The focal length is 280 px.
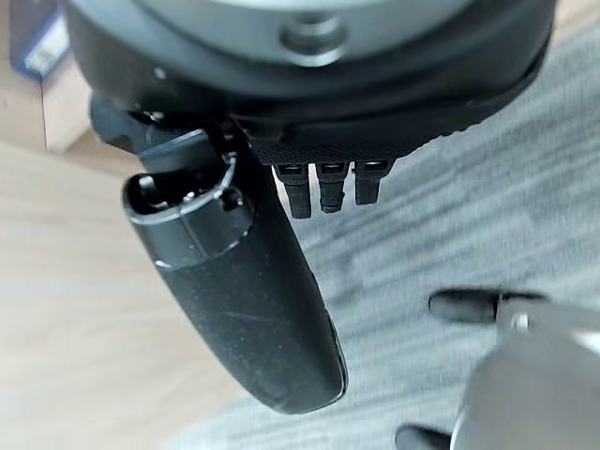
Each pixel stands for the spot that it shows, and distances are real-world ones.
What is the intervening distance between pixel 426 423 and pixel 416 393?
51 mm

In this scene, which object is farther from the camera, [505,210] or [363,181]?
[505,210]

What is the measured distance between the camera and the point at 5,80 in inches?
14.79

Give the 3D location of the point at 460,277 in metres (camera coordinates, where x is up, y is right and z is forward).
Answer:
(-0.081, 0.301, 0.533)

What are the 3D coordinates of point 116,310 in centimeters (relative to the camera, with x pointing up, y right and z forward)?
(-11.4, -27.4, 42.7)

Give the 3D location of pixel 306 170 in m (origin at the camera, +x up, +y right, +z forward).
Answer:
(0.027, 0.003, 0.120)

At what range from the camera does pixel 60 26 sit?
0.35 meters

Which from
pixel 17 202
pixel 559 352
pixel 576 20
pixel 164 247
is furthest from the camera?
pixel 576 20

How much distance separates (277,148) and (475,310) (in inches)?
22.50

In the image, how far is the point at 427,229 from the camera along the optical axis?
570 millimetres

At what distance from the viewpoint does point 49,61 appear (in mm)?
379

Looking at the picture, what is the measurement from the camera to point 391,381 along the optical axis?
1.850 feet

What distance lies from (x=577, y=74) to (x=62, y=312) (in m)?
0.89

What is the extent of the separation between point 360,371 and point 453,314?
8.63 inches

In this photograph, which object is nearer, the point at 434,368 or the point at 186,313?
the point at 186,313

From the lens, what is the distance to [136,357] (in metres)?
0.44

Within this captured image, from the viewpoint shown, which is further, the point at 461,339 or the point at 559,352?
the point at 461,339

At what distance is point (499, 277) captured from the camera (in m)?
0.51

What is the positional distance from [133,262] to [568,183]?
73.3 centimetres

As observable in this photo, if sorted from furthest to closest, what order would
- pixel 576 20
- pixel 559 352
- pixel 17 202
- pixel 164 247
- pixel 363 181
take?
pixel 576 20 → pixel 17 202 → pixel 559 352 → pixel 363 181 → pixel 164 247

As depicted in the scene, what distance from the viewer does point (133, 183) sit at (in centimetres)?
6.6

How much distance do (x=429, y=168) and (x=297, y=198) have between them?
0.52m

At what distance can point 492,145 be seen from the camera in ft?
1.77
